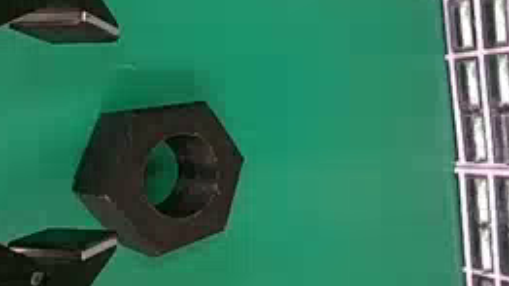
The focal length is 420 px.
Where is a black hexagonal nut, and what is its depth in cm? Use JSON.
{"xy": [156, 228], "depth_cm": 24.1}
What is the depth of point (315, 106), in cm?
40.7
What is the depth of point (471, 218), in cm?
62.9
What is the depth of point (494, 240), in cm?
60.7
